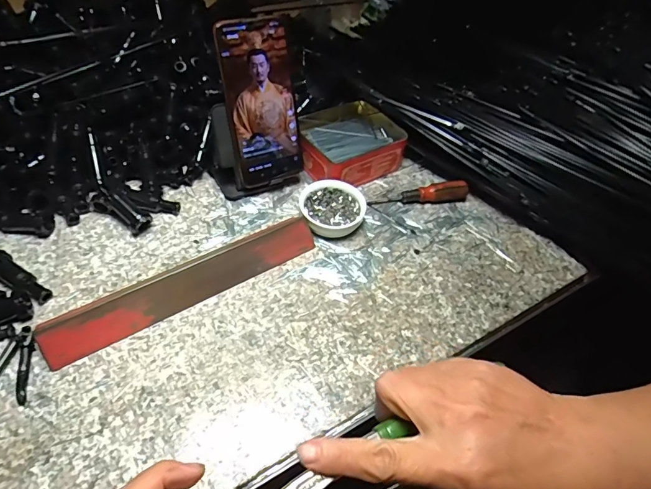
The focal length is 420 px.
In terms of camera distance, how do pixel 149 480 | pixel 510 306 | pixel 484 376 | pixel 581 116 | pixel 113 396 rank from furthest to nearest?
pixel 581 116
pixel 510 306
pixel 113 396
pixel 484 376
pixel 149 480

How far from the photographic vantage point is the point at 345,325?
0.40m

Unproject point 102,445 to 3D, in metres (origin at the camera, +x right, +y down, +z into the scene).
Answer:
(-0.165, 0.148, 0.309)

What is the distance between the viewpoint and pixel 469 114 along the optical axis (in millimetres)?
515

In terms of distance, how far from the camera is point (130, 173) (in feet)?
1.58

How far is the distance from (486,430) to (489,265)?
0.938ft

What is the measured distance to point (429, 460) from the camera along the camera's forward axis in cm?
20.7

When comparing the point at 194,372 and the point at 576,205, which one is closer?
the point at 194,372

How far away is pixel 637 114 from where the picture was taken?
0.47m

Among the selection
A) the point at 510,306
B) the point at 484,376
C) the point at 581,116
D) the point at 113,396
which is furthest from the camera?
the point at 581,116

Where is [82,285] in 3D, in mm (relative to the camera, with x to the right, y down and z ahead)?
(-229, 38, 395)

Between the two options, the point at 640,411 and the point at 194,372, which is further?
the point at 194,372

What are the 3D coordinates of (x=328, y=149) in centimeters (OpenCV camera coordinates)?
(0.3, -11.9, 53.2)

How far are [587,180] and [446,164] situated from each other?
15.1cm

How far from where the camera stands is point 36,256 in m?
0.41

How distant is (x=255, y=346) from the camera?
1.227ft

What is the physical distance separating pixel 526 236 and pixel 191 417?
40.9 cm

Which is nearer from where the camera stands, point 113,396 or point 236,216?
point 113,396

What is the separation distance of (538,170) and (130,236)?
0.45m

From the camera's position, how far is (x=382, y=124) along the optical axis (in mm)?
574

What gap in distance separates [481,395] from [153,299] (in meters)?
0.28

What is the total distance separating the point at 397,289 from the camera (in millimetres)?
434

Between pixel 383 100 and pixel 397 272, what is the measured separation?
0.23 m
